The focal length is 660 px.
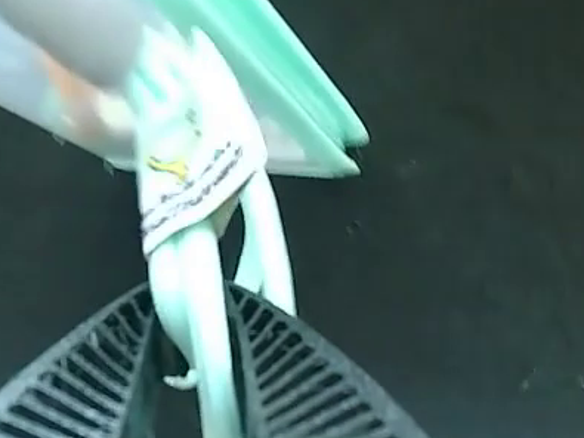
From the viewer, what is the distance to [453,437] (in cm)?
23.6

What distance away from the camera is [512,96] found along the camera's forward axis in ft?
0.864

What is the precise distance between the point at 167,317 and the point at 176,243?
0.014 metres

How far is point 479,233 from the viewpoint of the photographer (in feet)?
0.829

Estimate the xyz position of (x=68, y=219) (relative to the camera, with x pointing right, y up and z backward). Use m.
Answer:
(-0.109, 0.000, -0.318)

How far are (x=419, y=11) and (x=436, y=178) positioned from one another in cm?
7.7

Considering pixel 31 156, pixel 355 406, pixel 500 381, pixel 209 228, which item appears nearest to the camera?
pixel 355 406

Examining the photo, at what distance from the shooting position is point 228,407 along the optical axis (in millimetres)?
115

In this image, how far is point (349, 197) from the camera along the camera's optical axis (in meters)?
0.274

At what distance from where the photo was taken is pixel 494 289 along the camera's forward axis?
24.6 cm

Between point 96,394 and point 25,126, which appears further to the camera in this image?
point 25,126

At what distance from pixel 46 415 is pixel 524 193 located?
0.200 metres

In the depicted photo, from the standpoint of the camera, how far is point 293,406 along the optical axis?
10.1 centimetres

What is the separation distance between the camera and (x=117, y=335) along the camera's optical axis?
11.6 centimetres

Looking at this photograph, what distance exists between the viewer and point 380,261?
26.3 cm

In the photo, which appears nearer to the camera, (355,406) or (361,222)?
(355,406)

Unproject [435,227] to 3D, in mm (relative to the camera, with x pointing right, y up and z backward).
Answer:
(54, -3, -259)

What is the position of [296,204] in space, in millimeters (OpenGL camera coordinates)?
(2, 6, -281)

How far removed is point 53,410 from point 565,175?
20.6cm

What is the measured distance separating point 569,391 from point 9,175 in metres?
0.274

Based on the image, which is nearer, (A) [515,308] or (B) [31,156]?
(A) [515,308]

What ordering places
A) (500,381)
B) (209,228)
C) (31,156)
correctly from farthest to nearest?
1. (31,156)
2. (500,381)
3. (209,228)

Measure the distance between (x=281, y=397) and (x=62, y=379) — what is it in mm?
35
